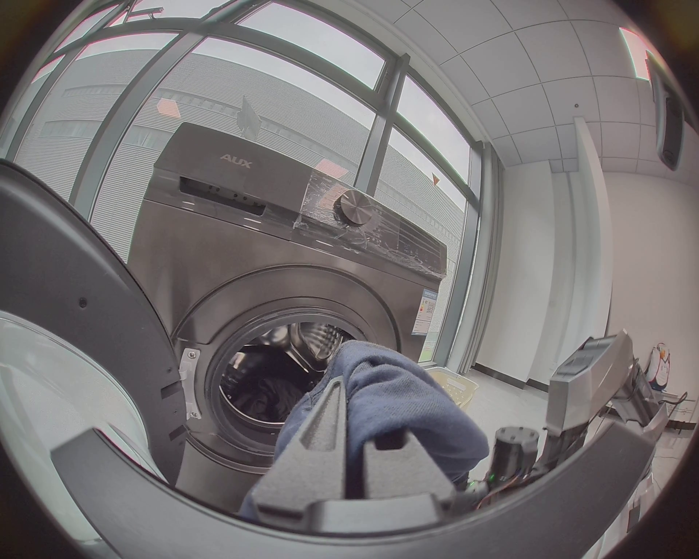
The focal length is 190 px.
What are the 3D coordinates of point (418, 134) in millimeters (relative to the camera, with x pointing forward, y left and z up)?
(1358, -614, 1271)

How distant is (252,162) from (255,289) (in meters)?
0.176

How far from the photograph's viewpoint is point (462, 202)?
6.188ft

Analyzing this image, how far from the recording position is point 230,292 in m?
0.230

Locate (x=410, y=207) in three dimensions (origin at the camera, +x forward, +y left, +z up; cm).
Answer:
(144.1, -49.5, 57.8)

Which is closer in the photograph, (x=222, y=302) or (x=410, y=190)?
(x=222, y=302)

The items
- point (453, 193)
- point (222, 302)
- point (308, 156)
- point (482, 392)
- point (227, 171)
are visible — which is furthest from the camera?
point (453, 193)

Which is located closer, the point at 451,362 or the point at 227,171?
the point at 227,171

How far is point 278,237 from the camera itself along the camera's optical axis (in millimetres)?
248

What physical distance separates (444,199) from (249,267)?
1.992m

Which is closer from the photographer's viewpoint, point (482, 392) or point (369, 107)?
point (369, 107)

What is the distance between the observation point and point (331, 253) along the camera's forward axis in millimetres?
289

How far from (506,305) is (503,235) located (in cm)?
90.4

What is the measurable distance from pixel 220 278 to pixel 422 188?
1724 mm

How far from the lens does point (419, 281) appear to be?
39.8 centimetres

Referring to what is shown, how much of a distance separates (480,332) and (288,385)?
2236mm

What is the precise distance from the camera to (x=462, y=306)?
1.845 meters

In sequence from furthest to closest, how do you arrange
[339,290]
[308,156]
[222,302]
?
[308,156] > [339,290] > [222,302]

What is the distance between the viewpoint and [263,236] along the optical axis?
237 mm

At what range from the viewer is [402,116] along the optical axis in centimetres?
123.4

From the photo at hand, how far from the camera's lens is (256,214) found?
227mm

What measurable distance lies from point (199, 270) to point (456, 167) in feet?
8.113

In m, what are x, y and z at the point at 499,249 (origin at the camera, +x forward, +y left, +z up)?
(1.946, -1.867, 0.357)
